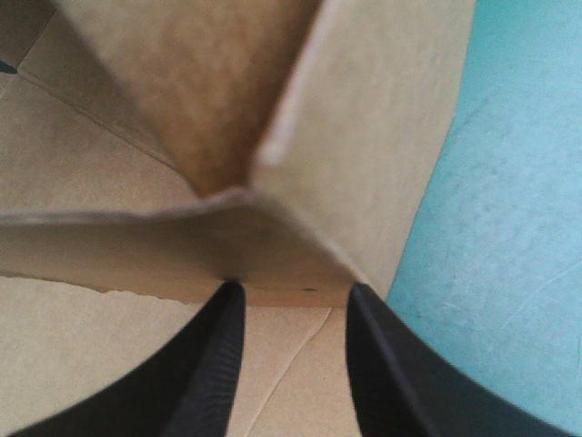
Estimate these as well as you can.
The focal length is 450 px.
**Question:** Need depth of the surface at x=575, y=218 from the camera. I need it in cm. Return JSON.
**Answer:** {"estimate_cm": 19.8}

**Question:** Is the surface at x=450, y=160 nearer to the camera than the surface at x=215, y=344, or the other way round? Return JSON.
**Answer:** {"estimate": "surface at x=215, y=344"}

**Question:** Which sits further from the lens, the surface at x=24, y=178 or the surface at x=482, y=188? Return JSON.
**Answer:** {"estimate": "surface at x=24, y=178"}

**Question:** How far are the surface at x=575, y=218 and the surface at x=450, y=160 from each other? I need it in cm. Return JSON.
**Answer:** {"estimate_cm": 5.8}

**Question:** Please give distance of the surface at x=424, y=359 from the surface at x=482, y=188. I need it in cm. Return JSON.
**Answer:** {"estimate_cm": 14.9}

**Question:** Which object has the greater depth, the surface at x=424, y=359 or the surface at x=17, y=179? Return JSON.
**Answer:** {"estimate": "surface at x=17, y=179"}

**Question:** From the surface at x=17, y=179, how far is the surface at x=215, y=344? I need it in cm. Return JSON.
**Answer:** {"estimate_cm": 29.3}

